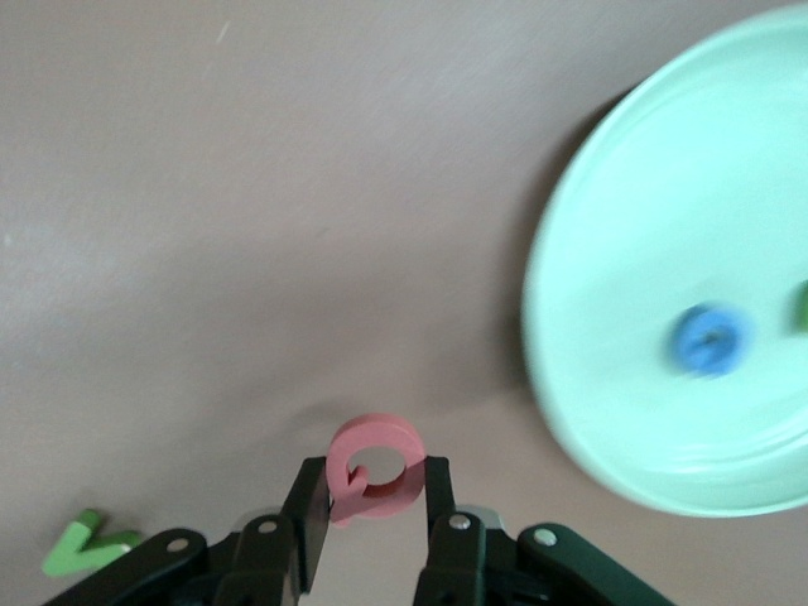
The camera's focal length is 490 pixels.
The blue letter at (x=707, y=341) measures 3.3 centimeters across.
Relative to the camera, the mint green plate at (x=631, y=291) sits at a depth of 20.8 centimeters.
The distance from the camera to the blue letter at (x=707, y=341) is 21.0 centimeters.
